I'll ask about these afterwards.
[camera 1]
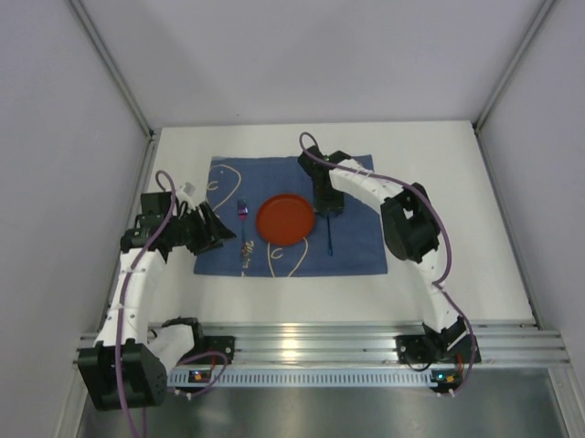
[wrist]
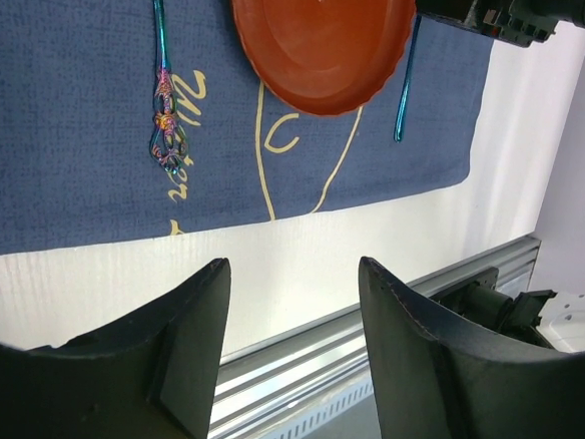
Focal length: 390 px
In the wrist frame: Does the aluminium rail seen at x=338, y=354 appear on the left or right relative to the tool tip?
Easy: right.
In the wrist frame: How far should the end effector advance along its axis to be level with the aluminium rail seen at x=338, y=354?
Around 9.0 centimeters to go.
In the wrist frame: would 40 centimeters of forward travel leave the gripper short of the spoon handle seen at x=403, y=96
No.
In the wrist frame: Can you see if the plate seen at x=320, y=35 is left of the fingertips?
No.
